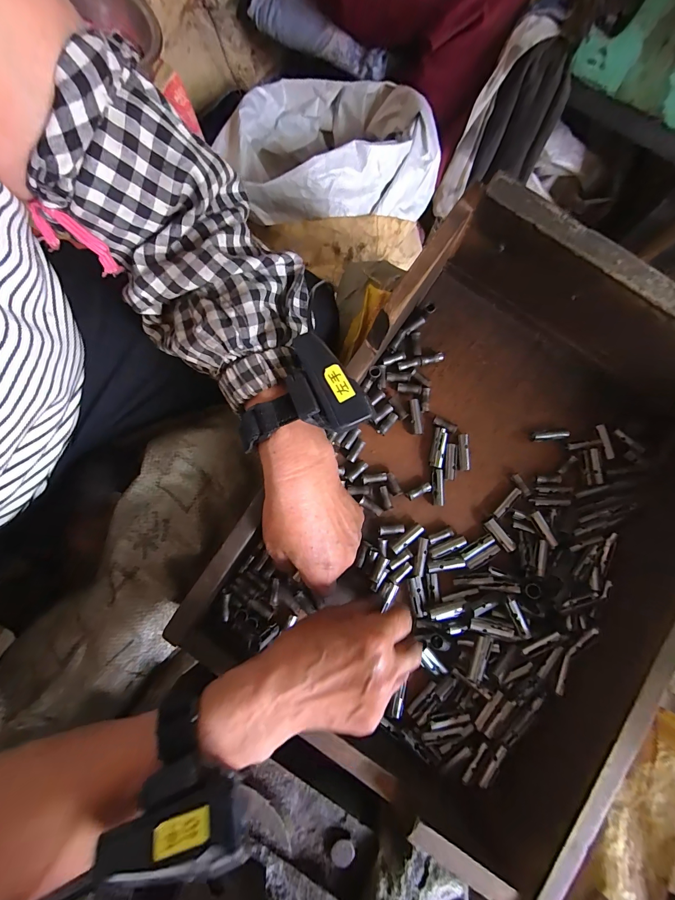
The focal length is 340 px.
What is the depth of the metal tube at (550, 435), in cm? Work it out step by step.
Edge pixels: (529, 437), (570, 435)
True size ≈ 4.3 cm
Size in pixels = √((570 - 529)² + (437 - 435)²) = 41 px
Distance = focal length · true size / size in pixels = 340 · 4.3 / 41 = 35.7 cm
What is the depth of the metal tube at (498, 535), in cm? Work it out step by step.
Edge pixels: (487, 520), (513, 551)
True size ≈ 4.0 cm
Size in pixels = √((513 - 487)² + (551 - 520)²) = 40 px
Distance = focal length · true size / size in pixels = 340 · 4.0 / 40 = 34.0 cm
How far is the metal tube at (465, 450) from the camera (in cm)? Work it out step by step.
Edge pixels: (464, 433), (464, 471)
True size ≈ 3.9 cm
Size in pixels = 471 - 433 = 38 px
Distance = focal length · true size / size in pixels = 340 · 3.9 / 38 = 34.9 cm
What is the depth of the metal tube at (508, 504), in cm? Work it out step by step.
Edge pixels: (519, 489), (494, 517)
True size ≈ 3.7 cm
Size in pixels = √((519 - 494)² + (517 - 489)²) = 38 px
Distance = focal length · true size / size in pixels = 340 · 3.7 / 38 = 33.1 cm
